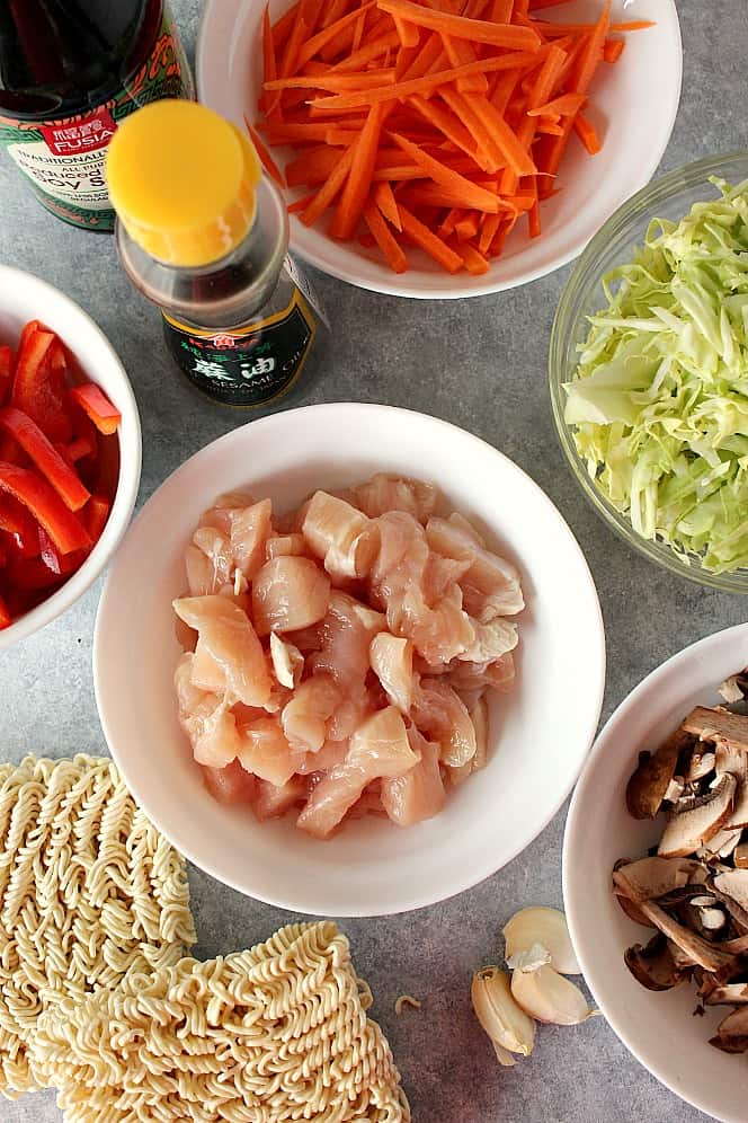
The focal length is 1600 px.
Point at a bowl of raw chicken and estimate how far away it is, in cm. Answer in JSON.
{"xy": [352, 661], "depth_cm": 51.1}
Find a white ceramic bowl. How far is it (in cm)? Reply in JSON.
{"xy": [517, 719], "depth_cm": 54.3}
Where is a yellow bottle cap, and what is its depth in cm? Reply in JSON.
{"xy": [183, 182], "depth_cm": 41.4}
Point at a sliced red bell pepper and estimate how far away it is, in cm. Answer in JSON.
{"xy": [42, 381], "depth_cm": 51.8}
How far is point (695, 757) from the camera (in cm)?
54.3
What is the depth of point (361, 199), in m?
0.528
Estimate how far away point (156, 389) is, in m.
0.573
